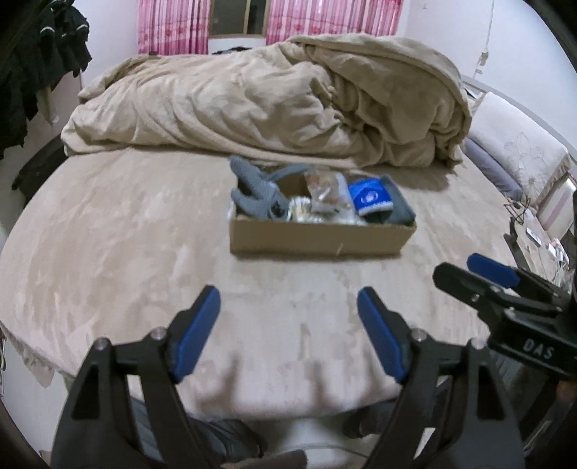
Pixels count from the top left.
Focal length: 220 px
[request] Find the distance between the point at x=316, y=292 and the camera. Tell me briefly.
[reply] About 26.1 cm from the camera.
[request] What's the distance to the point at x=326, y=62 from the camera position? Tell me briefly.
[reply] 38.3 cm from the camera.
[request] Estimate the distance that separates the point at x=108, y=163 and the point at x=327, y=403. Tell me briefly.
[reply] Roughly 62.8 cm.
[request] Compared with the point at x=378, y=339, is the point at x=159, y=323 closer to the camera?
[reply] no
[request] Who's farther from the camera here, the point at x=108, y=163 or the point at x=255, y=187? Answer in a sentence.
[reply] That would be the point at x=108, y=163.
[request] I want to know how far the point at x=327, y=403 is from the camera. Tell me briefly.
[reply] 18.6 cm.
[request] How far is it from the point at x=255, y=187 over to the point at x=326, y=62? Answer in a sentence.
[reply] It comes to 36.3 cm.
